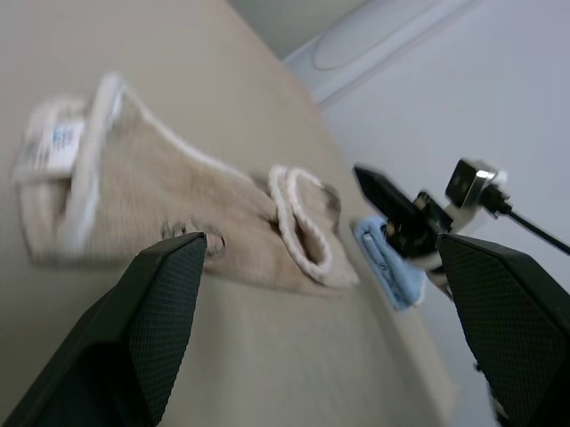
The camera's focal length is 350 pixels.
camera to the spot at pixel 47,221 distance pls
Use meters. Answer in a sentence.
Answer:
The spot at pixel 47,221 is at a depth of 0.123 meters.
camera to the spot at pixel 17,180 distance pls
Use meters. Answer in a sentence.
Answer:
The spot at pixel 17,180 is at a depth of 0.125 meters.
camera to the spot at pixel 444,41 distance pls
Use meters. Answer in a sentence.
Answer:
The spot at pixel 444,41 is at a depth of 0.896 meters.
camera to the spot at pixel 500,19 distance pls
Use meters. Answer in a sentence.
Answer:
The spot at pixel 500,19 is at a depth of 0.858 meters.
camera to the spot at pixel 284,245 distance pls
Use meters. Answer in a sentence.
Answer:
The spot at pixel 284,245 is at a depth of 0.264 meters.
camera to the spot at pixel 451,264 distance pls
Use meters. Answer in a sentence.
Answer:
The spot at pixel 451,264 is at a depth of 0.099 meters.
